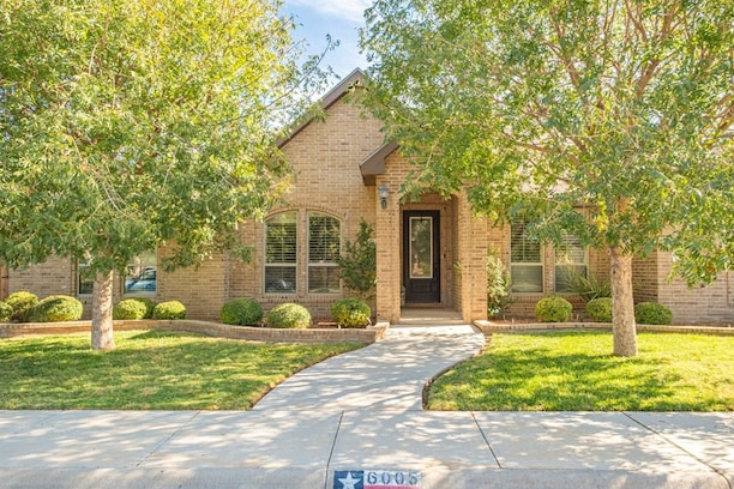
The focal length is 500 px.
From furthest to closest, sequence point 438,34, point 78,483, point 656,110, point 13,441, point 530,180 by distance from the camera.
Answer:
point 530,180, point 438,34, point 656,110, point 13,441, point 78,483

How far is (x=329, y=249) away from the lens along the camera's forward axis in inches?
531

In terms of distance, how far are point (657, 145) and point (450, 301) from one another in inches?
372

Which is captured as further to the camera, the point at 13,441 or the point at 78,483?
the point at 13,441

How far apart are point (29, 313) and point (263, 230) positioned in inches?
237

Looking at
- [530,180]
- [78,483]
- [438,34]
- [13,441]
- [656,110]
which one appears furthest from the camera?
[530,180]

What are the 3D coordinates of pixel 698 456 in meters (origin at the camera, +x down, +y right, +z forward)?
(1.86, 2.91, 4.40)

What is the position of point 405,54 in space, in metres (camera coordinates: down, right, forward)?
(-3.13, 0.64, 8.26)

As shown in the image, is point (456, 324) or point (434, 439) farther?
point (456, 324)

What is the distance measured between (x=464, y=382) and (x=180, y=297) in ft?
29.1

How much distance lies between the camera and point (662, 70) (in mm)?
7550

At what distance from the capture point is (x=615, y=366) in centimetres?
769

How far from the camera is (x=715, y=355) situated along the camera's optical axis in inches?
331

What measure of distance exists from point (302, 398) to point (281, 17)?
7.09 meters

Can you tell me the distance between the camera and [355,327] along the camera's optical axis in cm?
1102

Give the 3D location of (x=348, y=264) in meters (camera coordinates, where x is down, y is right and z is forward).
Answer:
(0.51, -0.47, 12.77)

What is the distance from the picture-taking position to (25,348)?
32.4 feet

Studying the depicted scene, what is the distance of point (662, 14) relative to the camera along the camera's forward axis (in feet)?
23.2

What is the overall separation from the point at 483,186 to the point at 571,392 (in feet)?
12.0

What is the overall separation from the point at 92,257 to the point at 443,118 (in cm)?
539

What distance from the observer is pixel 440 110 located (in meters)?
7.55

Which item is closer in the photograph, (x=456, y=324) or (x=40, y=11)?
(x=40, y=11)

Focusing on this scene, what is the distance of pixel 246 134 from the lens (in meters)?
7.79
